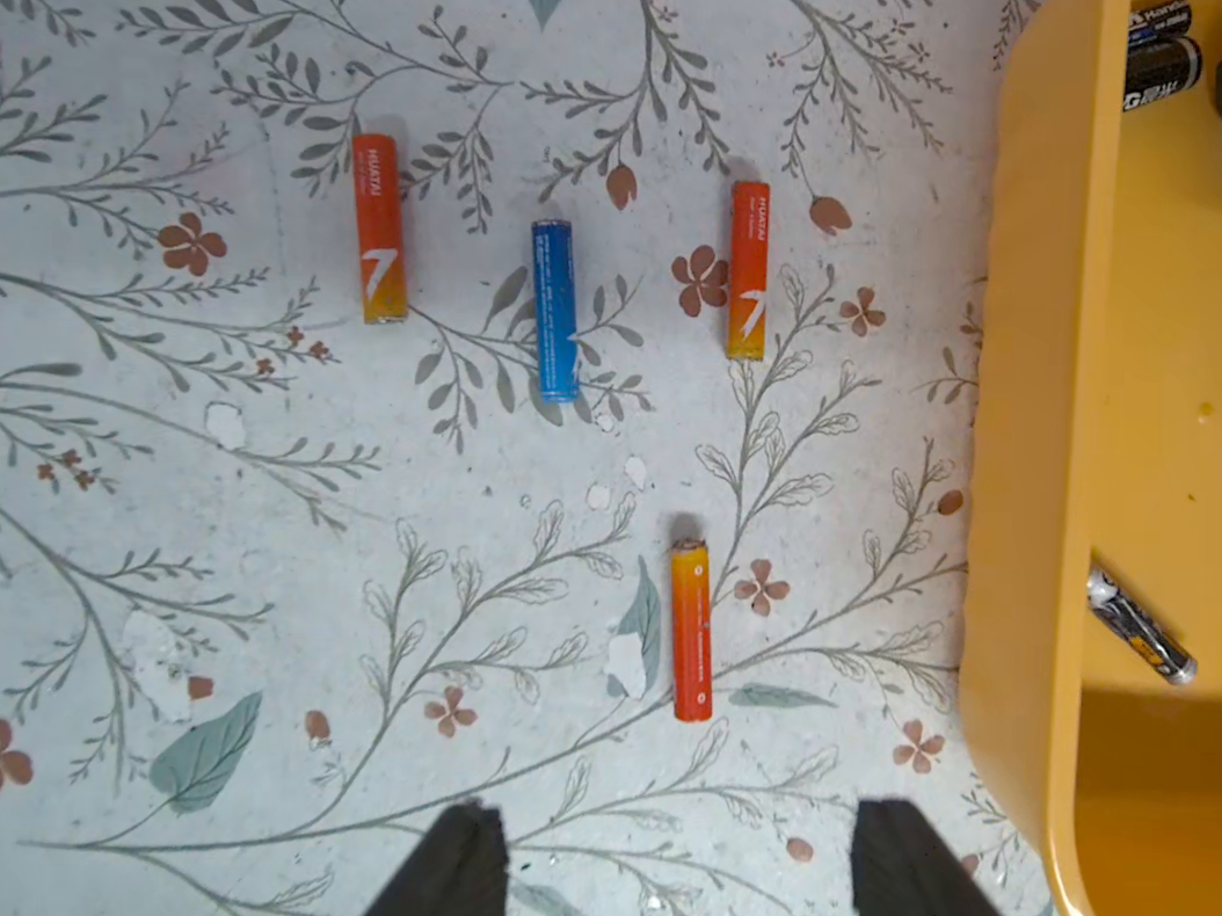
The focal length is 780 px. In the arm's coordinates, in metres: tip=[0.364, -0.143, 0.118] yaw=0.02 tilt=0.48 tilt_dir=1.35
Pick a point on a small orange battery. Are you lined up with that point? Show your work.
Small orange battery: at (686, 566)
Going straight down, the gripper lands at: (650, 601)
Error right in the picture ≈ 0.009 m
Error up in the picture ≈ 0.011 m
Picture right, in the arm's axes = (cos(yaw), sin(yaw)) = (cos(0.02), sin(0.02)) = (1.000, 0.020)
Picture up, in the arm's axes = (-sin(yaw), cos(yaw)) = (-0.020, 1.000)
Move = error right × picture right + error up × picture up = 0.009 × (1.000, 0.020) + 0.011 × (-0.020, 1.000) = (0.009, 0.011) m
Target = tip + move = (0.364, -0.143) + (0.009, 0.011) = (0.373, -0.132) m
Distance to move = √(0.009² + 0.011²) = 0.014 m
Lined up (within 0.02 m)? 0.014 < 0.02, so yes
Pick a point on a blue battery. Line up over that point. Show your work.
Blue battery: at (555, 238)
Going straight down, the gripper lands at: (650, 601)
Error right in the picture ≈ -0.023 m
Error up in the picture ≈ 0.089 m
Picture right, in the arm's axes = (cos(yaw), sin(yaw)) = (cos(0.02), sin(0.02)) = (1.000, 0.020)
Picture up, in the arm's axes = (-sin(yaw), cos(yaw)) = (-0.020, 1.000)
Move = error right × picture right + error up × picture up = -0.023 × (1.000, 0.020) + 0.089 × (-0.020, 1.000) = (-0.025, 0.089) m
Target = tip + move = (0.364, -0.143) + (-0.025, 0.089) = (0.339, -0.054) m
Distance to move = √((-0.025)² + 0.089²) = 0.092 m
Already lined up (within 0.02 m)? 0.092 ≥ 0.02, so no
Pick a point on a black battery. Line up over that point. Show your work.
Black battery: at (1165, 64)
Going straight down, the gripper lands at: (650, 601)
Error right in the picture ≈ 0.140 m
Error up in the picture ≈ 0.135 m
Picture right, in the arm's axes = (cos(yaw), sin(yaw)) = (cos(0.02), sin(0.02)) = (1.000, 0.020)
Picture up, in the arm's axes = (-sin(yaw), cos(yaw)) = (-0.020, 1.000)
Move = error right × picture right + error up × picture up = 0.140 × (1.000, 0.020) + 0.135 × (-0.020, 1.000) = (0.137, 0.138) m
Target = tip + move = (0.364, -0.143) + (0.137, 0.138) = (0.501, -0.005) m
Distance to move = √(0.137² + 0.138²) = 0.194 m
Already lined up (within 0.02 m)? 0.194 ≥ 0.02, so no
